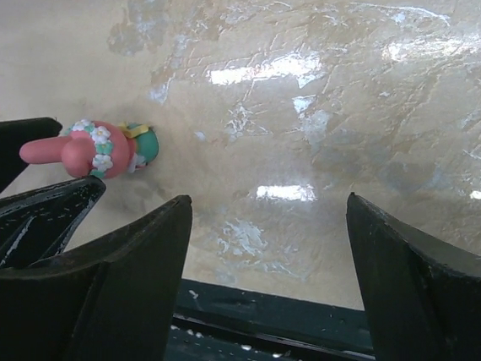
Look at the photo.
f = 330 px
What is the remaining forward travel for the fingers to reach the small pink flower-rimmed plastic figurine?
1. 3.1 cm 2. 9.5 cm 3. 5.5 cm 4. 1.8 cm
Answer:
3.
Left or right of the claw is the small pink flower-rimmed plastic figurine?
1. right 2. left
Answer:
2.
